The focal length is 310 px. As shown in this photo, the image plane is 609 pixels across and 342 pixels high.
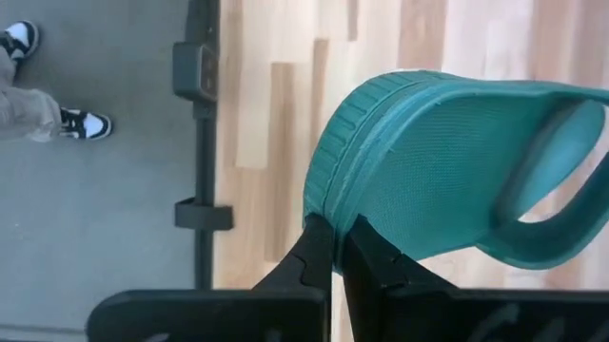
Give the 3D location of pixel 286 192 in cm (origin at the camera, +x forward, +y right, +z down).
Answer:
(32.4, -2.0, 2.1)

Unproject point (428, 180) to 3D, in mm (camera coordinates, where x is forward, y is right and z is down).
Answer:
(149, 59, 4)

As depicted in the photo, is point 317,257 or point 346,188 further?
point 346,188

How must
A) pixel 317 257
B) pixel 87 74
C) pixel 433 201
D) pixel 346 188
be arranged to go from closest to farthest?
pixel 317 257, pixel 346 188, pixel 433 201, pixel 87 74

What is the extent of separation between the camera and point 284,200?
1.066 ft

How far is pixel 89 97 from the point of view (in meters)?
0.92

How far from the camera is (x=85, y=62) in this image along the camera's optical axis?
909 millimetres

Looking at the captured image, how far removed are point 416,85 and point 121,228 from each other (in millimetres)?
1067

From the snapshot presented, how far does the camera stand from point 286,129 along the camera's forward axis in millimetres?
319

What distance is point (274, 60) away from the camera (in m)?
0.31

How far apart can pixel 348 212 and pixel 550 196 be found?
1.109ft

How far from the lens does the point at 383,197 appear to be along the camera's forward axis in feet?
0.46

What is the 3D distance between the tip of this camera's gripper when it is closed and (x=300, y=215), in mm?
219

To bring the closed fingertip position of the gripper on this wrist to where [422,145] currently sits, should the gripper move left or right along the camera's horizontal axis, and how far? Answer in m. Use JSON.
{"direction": "right", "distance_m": 0.042}

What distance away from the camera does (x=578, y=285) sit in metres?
0.33

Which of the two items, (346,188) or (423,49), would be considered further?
(423,49)

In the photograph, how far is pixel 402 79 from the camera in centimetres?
11.8

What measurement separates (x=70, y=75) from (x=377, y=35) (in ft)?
3.25

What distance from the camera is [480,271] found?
0.33 m

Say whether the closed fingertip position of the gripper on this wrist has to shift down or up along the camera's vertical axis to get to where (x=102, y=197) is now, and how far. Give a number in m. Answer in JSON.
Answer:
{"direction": "down", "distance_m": 0.059}

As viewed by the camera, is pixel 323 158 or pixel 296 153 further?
pixel 296 153

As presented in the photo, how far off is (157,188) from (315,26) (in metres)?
0.80

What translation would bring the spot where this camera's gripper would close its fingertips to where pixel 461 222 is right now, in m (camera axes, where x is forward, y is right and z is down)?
(0.060, 0.075, 0.009)

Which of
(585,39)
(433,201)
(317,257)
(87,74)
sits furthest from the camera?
(87,74)

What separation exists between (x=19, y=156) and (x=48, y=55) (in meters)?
0.32

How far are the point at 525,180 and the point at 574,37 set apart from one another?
9.92 inches

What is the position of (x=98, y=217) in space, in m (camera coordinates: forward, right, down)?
(0.960, -0.649, 0.140)
